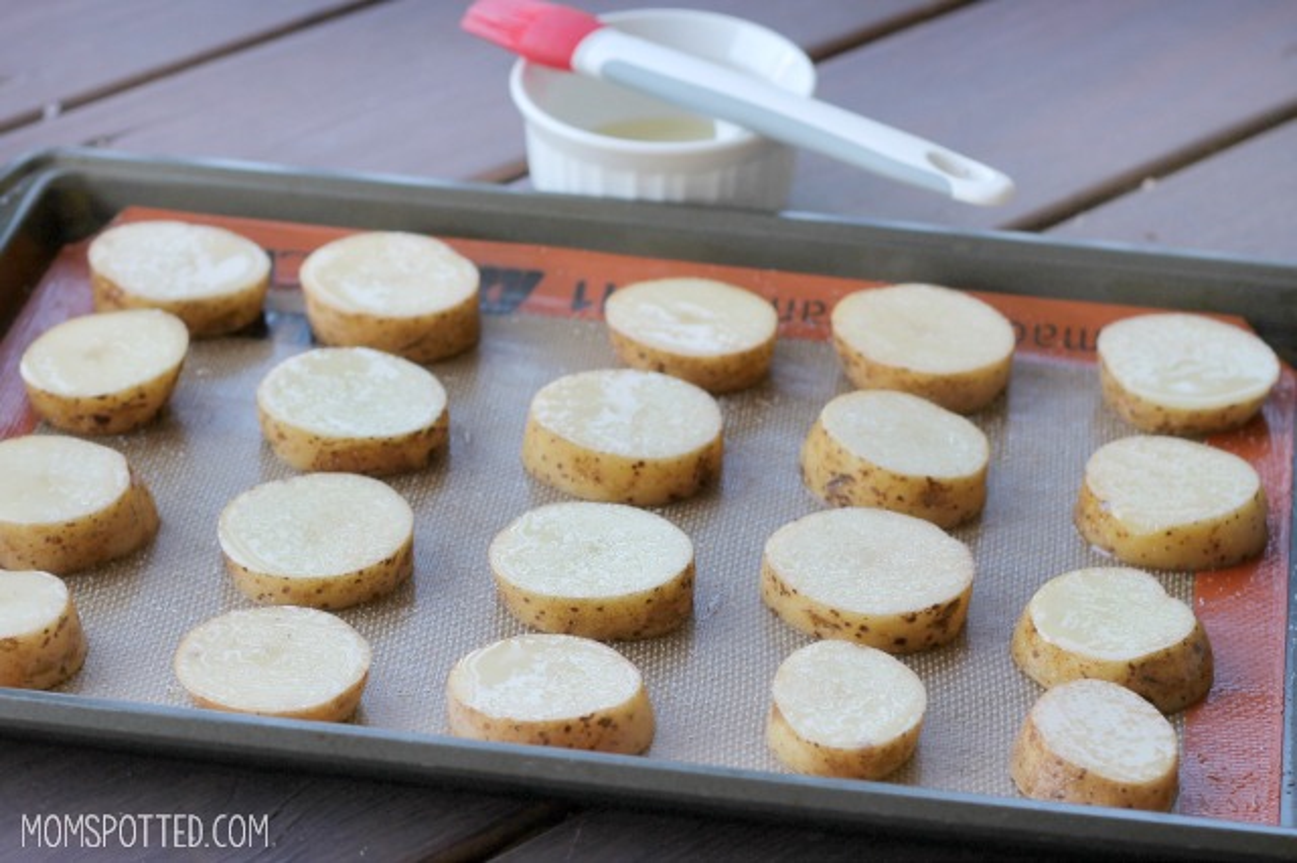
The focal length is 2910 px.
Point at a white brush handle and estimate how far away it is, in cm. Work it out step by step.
Pixel: (787, 116)
Endpoints: (580, 47), (1010, 193)
Span in pixels = sqrt((1010 - 580)^2 + (193 - 47)^2) = 454 px
Real span ≈ 15.1 cm
Distance = focal length * real span / span in pixels = 2910 * 15.1 / 454 = 96.8 cm
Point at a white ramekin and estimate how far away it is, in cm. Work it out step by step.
Pixel: (643, 159)
Endpoints: (529, 134), (813, 90)
Span in pixels = sqrt((813 - 529)^2 + (134 - 90)^2) = 287 px
Real span ≈ 9.9 cm
Distance = focal length * real span / span in pixels = 2910 * 9.9 / 287 = 100.4 cm
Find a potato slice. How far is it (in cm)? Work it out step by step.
Pixel: (868, 578)
Endpoints: (763, 564), (971, 594)
Span in pixels = sqrt((971 - 763)^2 + (594 - 564)^2) = 210 px
Real span ≈ 6.2 cm
Distance = focal length * real span / span in pixels = 2910 * 6.2 / 210 = 85.9 cm
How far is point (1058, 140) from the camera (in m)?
1.090
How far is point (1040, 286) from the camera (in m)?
0.979
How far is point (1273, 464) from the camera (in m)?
0.929
